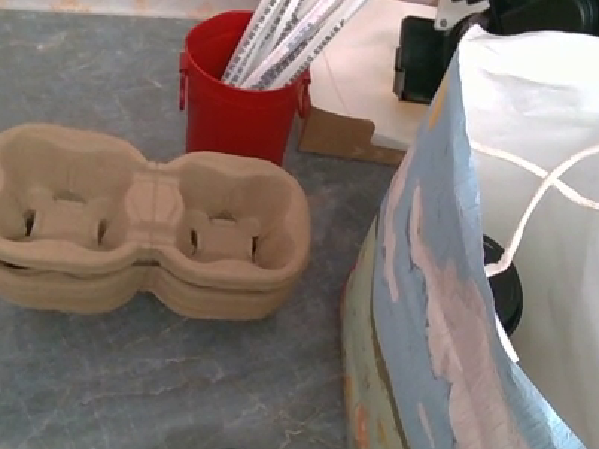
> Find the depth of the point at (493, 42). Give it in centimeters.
about 28.6cm
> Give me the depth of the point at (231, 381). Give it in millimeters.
about 431mm
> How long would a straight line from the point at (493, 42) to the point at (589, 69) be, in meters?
about 0.057m
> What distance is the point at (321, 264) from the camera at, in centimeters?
about 50.5cm
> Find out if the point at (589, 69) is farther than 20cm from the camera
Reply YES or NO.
YES
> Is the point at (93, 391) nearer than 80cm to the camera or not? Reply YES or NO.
YES
